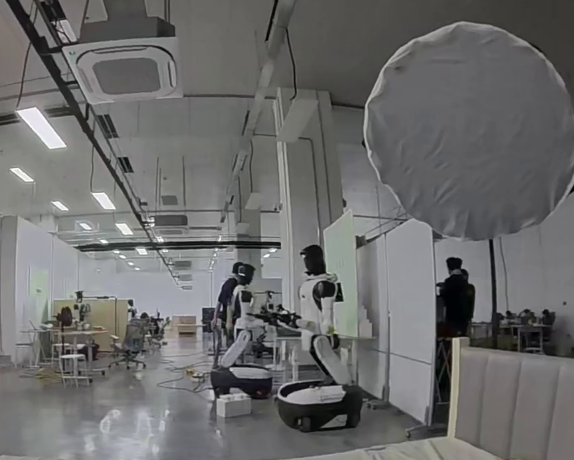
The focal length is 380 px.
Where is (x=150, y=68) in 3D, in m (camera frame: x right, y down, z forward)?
(-1.183, -1.603, 3.357)

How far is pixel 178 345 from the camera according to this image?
6.92 metres

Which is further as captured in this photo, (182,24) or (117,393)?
(182,24)

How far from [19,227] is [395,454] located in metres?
7.56

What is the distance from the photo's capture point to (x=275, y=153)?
8053 millimetres

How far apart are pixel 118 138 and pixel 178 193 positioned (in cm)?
189.2

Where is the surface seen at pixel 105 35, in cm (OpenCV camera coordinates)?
(-145.6, -183.8, 294.4)

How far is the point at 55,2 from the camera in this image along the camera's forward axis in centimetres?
411.8

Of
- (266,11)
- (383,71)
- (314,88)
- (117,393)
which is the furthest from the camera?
(314,88)

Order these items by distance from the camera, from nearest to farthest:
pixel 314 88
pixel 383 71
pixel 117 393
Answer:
1. pixel 383 71
2. pixel 117 393
3. pixel 314 88

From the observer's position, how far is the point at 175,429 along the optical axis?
2851 millimetres

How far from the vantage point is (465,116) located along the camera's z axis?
51.47 inches

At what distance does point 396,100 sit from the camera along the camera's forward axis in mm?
1377

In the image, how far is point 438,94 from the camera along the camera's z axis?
1304 mm

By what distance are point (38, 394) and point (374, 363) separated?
4164mm

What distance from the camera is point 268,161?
8.18m

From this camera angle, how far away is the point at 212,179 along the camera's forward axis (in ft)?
28.91

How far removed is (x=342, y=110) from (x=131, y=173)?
5.04 meters

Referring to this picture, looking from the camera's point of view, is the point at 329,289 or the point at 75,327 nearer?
the point at 329,289

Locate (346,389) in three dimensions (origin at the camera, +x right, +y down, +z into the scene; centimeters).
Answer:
(54.9, 130.4, 304.4)

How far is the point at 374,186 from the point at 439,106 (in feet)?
21.41

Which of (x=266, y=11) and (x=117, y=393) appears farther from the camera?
(x=266, y=11)

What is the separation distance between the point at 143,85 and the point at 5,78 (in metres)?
3.69
